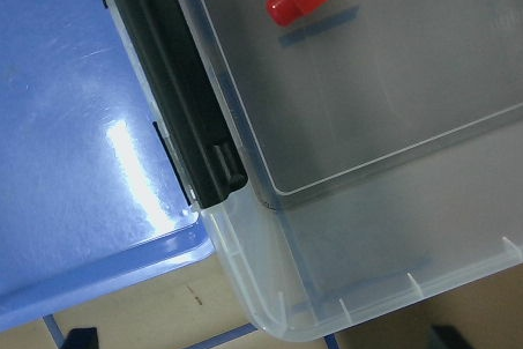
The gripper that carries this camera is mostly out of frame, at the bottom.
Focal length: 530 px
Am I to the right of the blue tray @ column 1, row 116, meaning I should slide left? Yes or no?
Yes.
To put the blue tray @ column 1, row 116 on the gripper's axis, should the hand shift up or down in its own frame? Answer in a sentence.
Move up.
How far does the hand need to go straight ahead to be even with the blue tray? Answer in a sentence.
The blue tray is 12.4 inches ahead.
